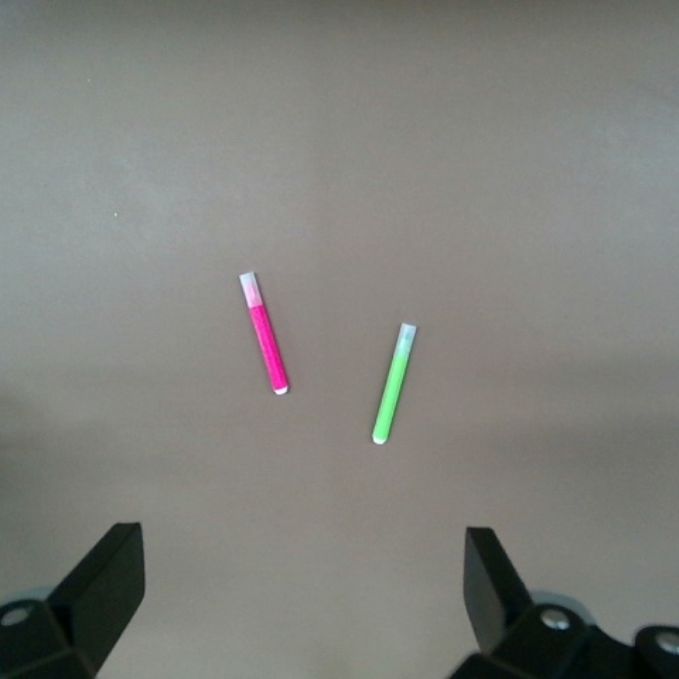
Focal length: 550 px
Which word, left or right, makes 'the magenta pen at [265, 335] is not to the ___ of the gripper' true from the camera's view?
Answer: right
If the green pen at [392, 384] stays put and the magenta pen at [265, 335] is nudged so they touch, which way is the magenta pen at [265, 335] nudged, right or left, as the camera sees it?
Answer: right
Should a hand pushing the green pen at [392, 384] toward the gripper rest on its left side, camera's view?
Answer: no
